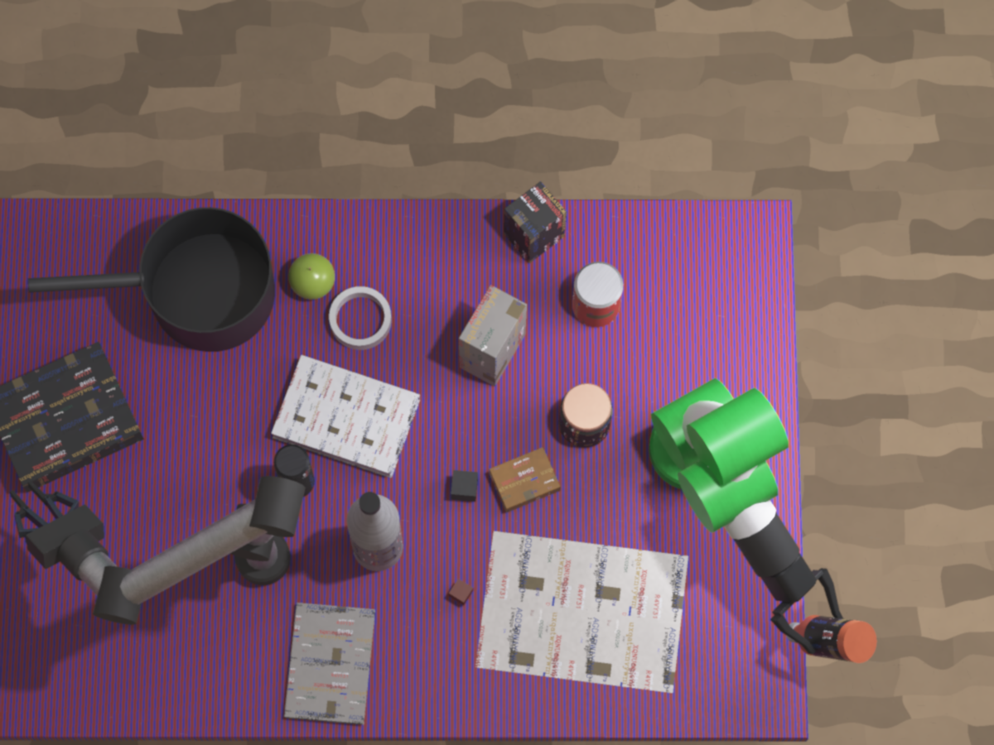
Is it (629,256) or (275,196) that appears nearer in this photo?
(629,256)

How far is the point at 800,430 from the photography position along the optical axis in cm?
488.4

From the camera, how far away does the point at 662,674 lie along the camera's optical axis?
395.4cm

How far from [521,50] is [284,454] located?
144.1 cm

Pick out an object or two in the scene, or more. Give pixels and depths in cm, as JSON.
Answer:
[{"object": "box", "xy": [492, 335], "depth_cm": 393.0}]

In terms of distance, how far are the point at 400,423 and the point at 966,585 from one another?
130.5cm

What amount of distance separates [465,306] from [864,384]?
1091 mm

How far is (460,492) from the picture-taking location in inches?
157.08

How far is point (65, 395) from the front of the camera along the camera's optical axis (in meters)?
4.019

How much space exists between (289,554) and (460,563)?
258 mm

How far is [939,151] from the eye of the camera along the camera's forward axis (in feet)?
16.518

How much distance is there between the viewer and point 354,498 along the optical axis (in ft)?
13.206

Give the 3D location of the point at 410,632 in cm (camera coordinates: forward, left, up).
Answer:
(397.0, 13.0, -39.1)

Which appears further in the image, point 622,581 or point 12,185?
point 12,185

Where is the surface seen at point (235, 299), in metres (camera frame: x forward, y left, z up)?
(4.106, 0.406, 0.114)

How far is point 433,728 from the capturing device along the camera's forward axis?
393.1 centimetres

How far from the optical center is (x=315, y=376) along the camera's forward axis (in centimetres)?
404.8
